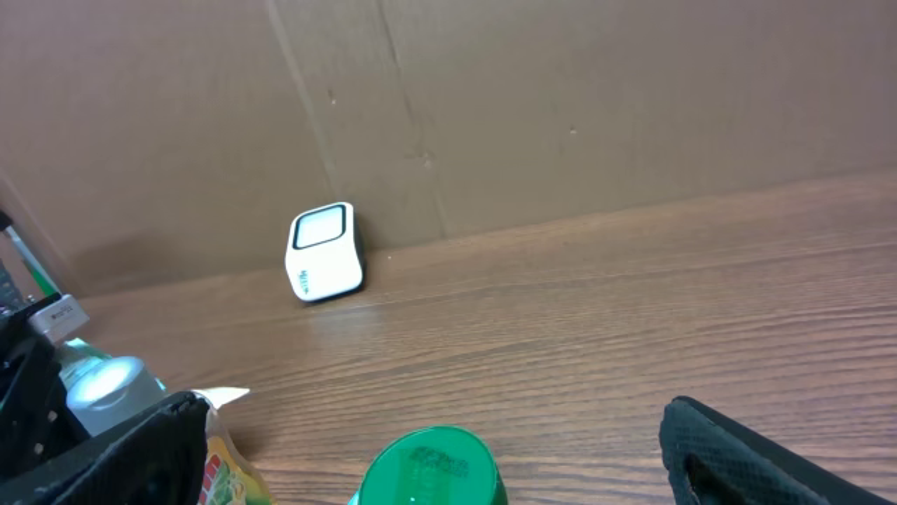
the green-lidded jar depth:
21 centimetres
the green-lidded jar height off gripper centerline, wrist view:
11 centimetres down
